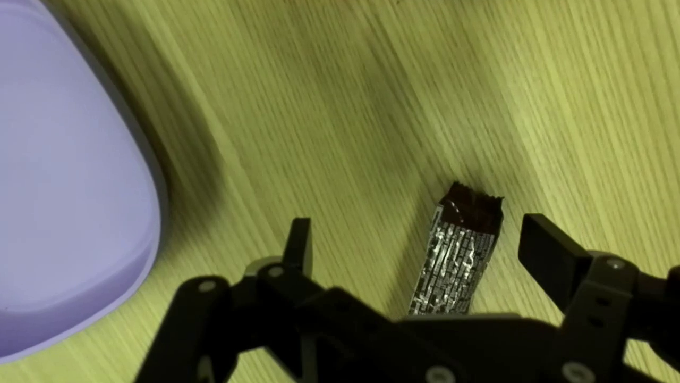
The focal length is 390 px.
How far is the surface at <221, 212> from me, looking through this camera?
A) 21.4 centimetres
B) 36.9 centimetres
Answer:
A
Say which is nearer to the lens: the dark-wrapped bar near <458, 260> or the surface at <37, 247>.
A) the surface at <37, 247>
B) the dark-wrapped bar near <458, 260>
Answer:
B
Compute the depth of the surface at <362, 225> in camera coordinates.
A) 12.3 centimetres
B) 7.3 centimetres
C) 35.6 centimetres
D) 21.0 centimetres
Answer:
D
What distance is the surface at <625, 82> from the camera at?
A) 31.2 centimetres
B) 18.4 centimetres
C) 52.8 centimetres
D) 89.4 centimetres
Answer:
B
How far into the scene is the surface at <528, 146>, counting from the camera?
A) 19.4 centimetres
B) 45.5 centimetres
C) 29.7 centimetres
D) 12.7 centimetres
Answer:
A
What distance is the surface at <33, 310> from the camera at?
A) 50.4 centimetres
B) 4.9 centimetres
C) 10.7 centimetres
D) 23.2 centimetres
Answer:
D
